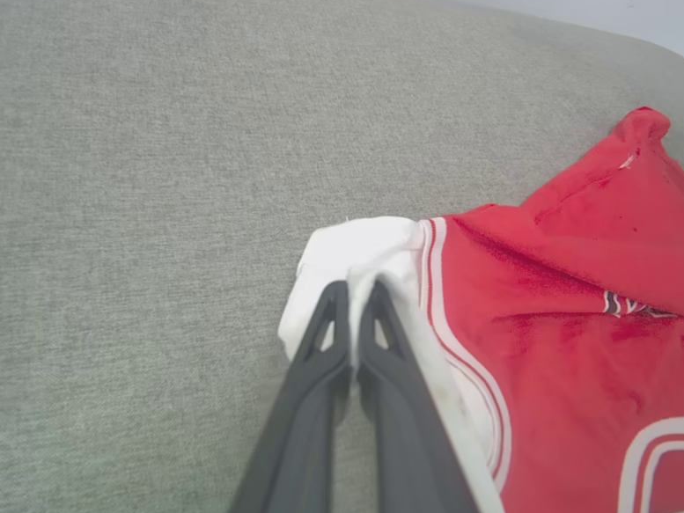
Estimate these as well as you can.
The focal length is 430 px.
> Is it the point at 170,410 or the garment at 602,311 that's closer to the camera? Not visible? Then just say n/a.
the point at 170,410
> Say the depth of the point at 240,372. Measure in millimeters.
167 millimetres
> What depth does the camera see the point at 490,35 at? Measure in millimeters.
374 millimetres
